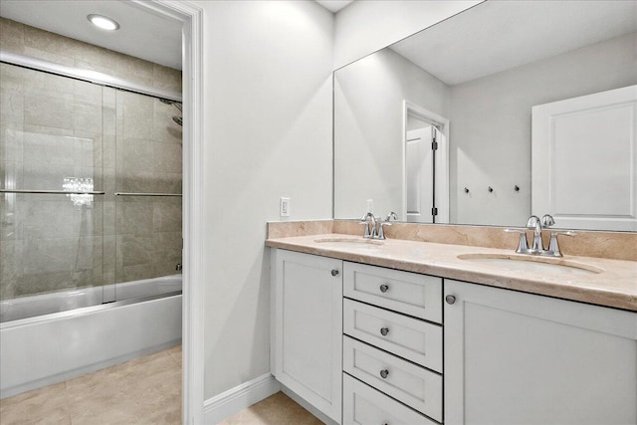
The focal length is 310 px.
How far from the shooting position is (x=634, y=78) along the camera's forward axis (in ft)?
3.60

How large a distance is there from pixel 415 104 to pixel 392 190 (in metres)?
0.51

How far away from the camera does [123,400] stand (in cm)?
165

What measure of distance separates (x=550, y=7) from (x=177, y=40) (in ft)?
7.83

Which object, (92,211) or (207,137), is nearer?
(207,137)

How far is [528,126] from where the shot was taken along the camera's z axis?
133cm

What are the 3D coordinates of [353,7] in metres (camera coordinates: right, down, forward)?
(0.23, -1.32, 1.99)

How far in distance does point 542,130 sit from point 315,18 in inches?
59.2

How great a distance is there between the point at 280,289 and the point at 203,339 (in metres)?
0.44

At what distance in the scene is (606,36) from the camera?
1.15 meters

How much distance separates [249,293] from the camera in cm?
166

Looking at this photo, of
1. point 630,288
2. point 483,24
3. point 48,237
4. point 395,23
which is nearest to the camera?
point 630,288

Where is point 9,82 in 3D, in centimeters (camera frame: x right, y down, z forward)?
(-214, -90, 213)

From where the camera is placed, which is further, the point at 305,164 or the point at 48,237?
the point at 48,237

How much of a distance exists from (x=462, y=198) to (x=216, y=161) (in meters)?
1.24

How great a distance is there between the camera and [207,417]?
4.83ft

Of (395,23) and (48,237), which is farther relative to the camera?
(48,237)

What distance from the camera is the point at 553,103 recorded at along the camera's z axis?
4.16 ft

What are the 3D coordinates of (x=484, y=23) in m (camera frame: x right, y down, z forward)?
(0.79, -0.91, 1.48)

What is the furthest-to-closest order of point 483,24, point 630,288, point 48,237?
point 48,237
point 483,24
point 630,288

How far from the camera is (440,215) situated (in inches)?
64.1

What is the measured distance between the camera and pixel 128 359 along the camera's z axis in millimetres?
2080

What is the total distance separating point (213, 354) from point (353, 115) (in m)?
1.62
